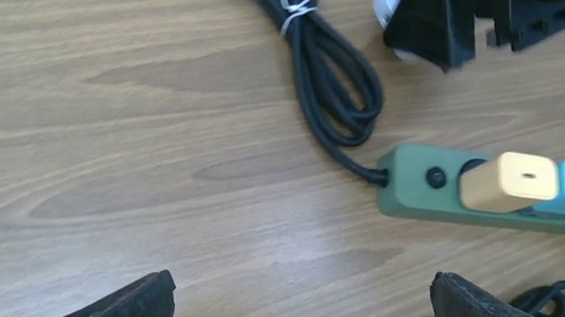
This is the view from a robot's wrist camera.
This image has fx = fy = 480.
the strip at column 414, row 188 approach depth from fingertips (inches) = 5.4
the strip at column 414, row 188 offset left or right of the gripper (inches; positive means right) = 2.6
